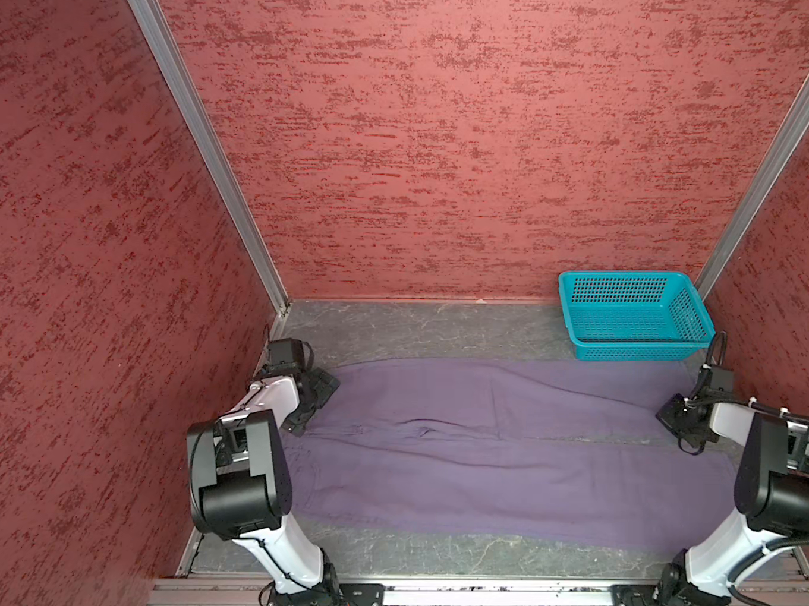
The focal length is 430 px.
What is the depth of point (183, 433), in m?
0.85
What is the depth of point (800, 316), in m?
0.88
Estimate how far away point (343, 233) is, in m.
1.09
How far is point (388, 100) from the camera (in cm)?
84.3
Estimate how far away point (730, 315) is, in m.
1.11
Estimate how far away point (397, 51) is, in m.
0.77
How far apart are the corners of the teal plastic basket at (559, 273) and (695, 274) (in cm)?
37.2
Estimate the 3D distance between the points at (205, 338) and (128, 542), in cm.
40.0
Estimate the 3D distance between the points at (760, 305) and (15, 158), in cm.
133.6
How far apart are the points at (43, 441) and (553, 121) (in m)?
0.98
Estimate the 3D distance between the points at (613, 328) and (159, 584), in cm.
114.4
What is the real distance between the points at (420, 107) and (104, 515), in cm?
88.8
